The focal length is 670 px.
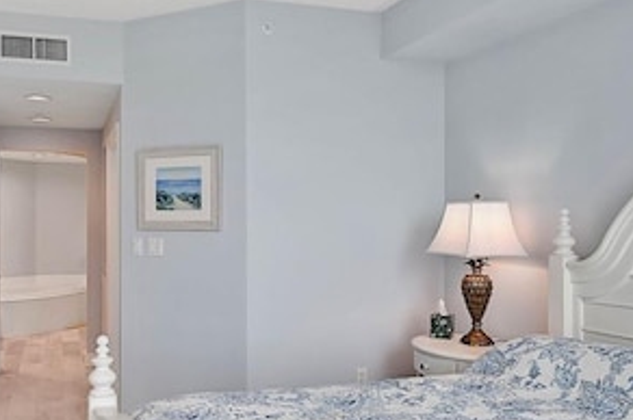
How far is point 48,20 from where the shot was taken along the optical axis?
12.4 ft

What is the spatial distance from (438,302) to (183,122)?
1802mm

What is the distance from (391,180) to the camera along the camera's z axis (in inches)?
157

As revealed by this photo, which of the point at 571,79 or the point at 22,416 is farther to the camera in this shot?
the point at 22,416

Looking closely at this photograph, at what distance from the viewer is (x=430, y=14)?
3490 mm

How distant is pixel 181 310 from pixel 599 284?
7.09ft

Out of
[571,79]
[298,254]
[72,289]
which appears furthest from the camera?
[72,289]

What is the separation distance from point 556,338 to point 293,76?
2000mm

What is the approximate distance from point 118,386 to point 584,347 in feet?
9.17

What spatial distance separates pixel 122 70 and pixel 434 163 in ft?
6.38

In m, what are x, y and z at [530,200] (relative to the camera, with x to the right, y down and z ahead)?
(1.03, -0.04, 3.40)

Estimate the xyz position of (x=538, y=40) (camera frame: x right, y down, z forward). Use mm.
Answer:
(1061, -819, 3387)

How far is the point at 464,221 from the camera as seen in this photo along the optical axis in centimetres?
338

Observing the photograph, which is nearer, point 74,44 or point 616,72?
point 616,72

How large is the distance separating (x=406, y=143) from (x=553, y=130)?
0.97 meters

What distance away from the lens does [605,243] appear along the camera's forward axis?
2.80 meters

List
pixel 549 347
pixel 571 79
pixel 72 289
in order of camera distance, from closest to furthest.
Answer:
pixel 549 347 < pixel 571 79 < pixel 72 289

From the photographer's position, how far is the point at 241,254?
3.63 m

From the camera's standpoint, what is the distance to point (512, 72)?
3567 millimetres

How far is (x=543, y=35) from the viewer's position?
11.0 feet

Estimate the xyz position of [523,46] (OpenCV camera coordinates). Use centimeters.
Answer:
(102, -81, 349)

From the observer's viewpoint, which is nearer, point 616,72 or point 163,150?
point 616,72

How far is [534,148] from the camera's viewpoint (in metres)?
3.38
